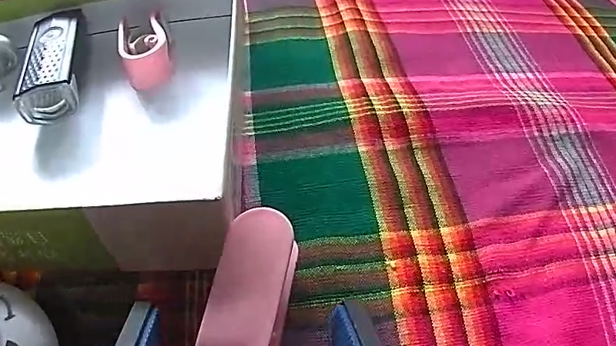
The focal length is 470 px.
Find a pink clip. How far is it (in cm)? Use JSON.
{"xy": [249, 297], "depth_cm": 11.2}
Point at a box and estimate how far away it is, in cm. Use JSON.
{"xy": [129, 182], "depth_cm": 16.9}
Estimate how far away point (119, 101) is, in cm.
19.8
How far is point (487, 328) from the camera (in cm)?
12.0
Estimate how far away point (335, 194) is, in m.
0.156
